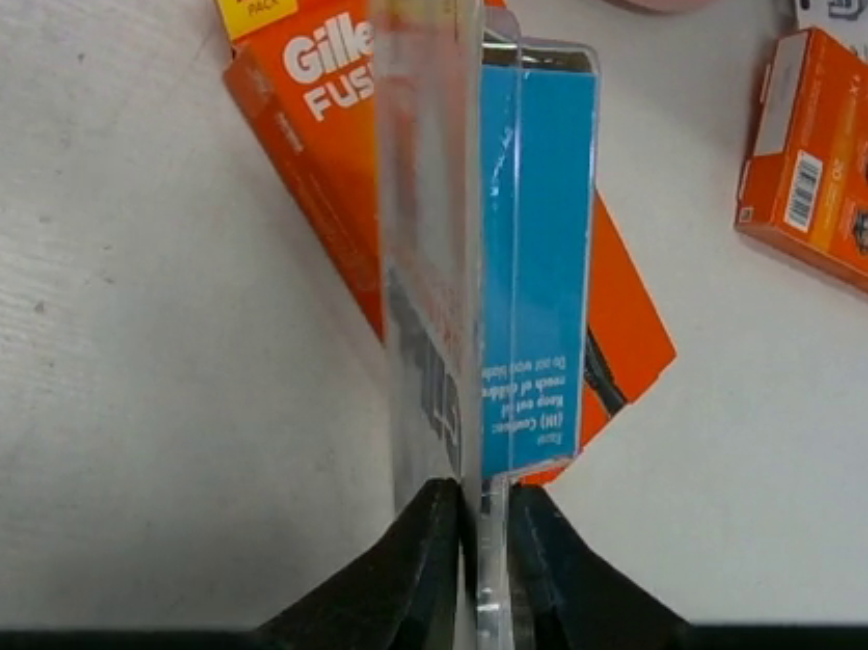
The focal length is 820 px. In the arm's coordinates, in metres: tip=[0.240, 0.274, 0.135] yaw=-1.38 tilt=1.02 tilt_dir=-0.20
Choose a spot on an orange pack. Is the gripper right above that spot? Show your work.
Orange pack: at (860, 185)
Where the gripper would land: (253, 457)
Gap right in the image ≈ 0.295 m
Gap up in the image ≈ 0.129 m
Image right, in the arm's axes = (cos(yaw), sin(yaw)) = (cos(-1.38), sin(-1.38)) = (0.190, -0.982)
Image up, in the arm's axes = (-sin(yaw), cos(yaw)) = (0.982, 0.190)
Move = gap right × image right + gap up × image up = 0.295 × (0.190, -0.982) + 0.129 × (0.982, 0.190) = (0.183, -0.265) m
Goal = tip + move = (0.240, 0.274) + (0.183, -0.265) = (0.423, 0.009) m
Length of the move = √(0.183² + (-0.265)²) = 0.322 m
Lined up (within 0.02 m)? 0.322 ≥ 0.02, so no
